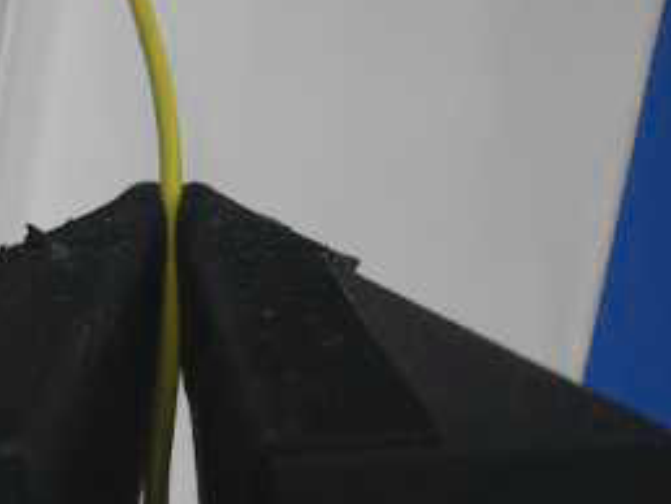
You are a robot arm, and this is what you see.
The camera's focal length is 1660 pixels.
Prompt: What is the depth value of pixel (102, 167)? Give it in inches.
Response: Maybe 9in.

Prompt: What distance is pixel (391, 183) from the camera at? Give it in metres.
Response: It's roughly 0.23m from the lens.

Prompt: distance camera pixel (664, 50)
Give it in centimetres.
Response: Estimated at 24cm.

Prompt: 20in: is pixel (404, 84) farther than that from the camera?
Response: No.

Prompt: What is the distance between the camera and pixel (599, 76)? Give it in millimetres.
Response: Looks like 233mm.

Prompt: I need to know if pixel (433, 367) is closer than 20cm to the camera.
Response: Yes.

